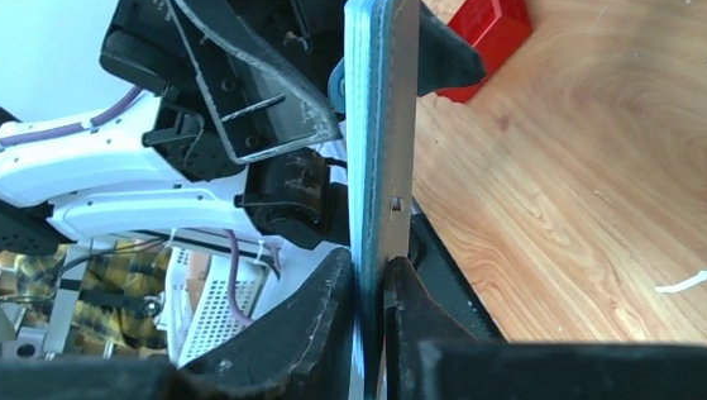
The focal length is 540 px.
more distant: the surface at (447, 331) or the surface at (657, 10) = surface at (657, 10)
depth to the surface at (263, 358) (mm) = 79
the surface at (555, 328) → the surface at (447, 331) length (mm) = 268
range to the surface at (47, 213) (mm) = 526
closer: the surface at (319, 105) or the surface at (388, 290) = surface at (388, 290)
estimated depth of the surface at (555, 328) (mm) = 327
